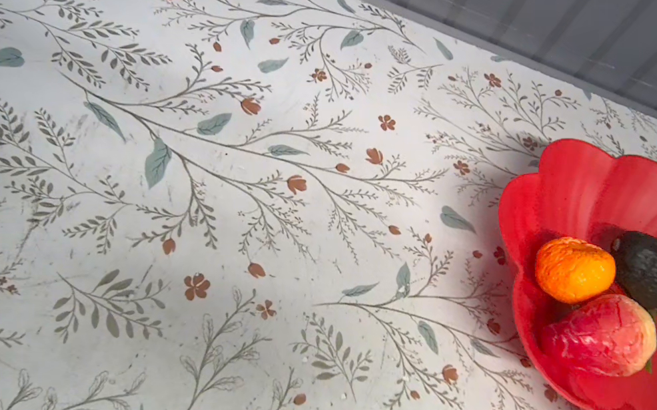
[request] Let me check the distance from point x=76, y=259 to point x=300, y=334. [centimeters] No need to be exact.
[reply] It's about 14cm.
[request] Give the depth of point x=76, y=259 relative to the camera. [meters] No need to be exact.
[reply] Point x=76, y=259 sits about 0.26m away.
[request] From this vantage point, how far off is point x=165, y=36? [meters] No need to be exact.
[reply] I'd say 0.38m.
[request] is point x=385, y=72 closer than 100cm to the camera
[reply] yep
